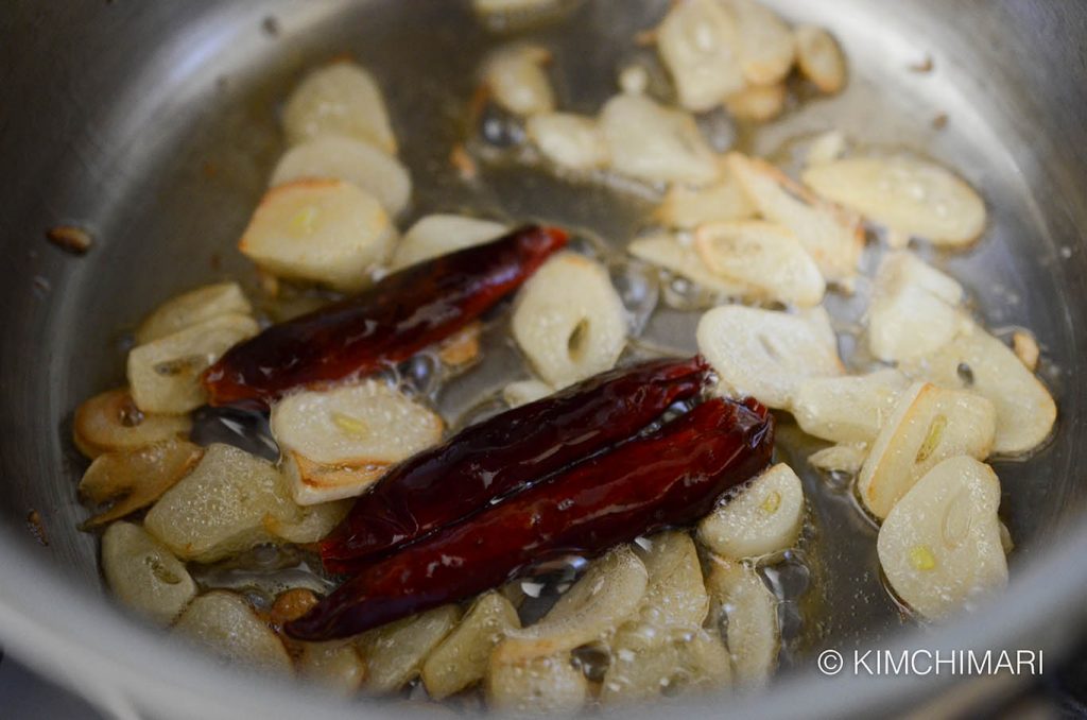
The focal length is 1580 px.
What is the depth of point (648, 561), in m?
0.19
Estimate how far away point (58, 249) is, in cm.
22.5
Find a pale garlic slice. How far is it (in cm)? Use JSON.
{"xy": [903, 195], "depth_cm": 22.4}
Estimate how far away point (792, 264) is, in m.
0.22
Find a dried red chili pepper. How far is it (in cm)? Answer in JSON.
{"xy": [557, 519], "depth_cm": 18.7}
